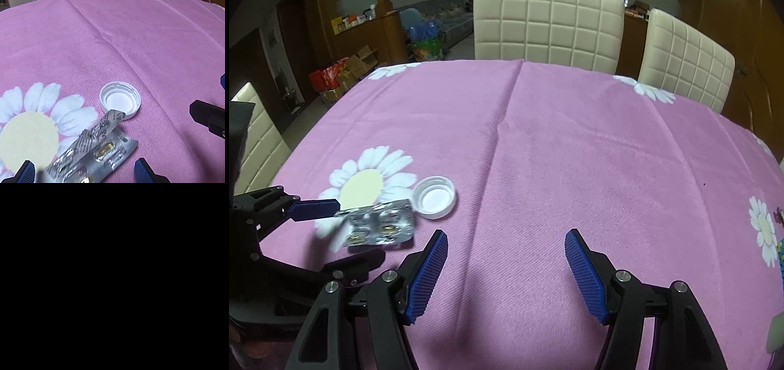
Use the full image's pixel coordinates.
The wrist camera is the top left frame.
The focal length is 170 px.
Operator: Quick one: the silver pill blister pack at 95,158 or the spot at 123,106, which is farther out from the camera? Reply in plain English.
Robot: The farther one is the spot at 123,106.
Operator: Quick one: the spot at 117,162 or the spot at 103,112, which is farther out from the camera? Reply in plain English.
Robot: The farther one is the spot at 103,112.
Operator: Quick one: the spot at 184,175 or the spot at 33,95, which is farther out from the camera? Reply in plain English.
Robot: The farther one is the spot at 33,95.
